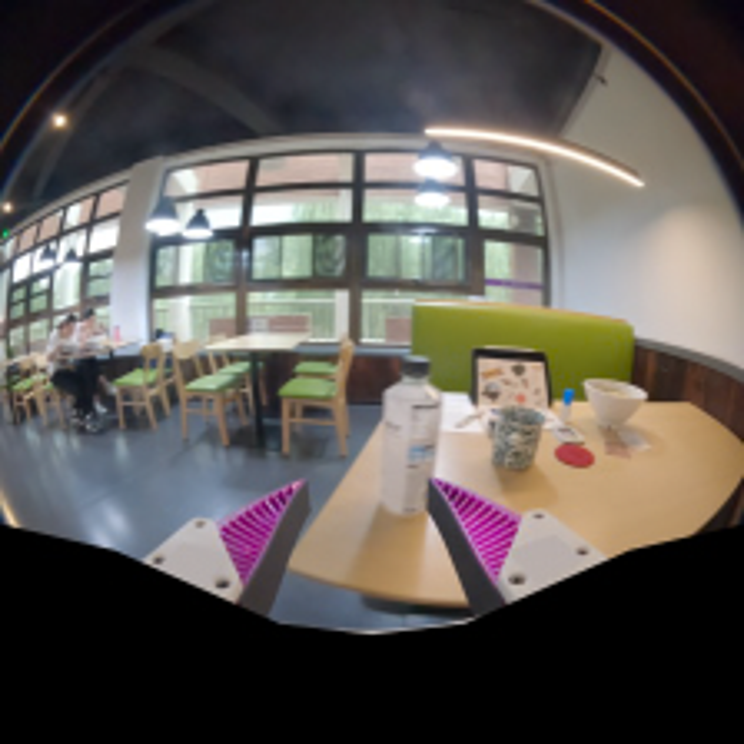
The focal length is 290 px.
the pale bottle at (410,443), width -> 6.3 cm
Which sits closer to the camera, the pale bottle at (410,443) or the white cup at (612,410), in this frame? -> The pale bottle
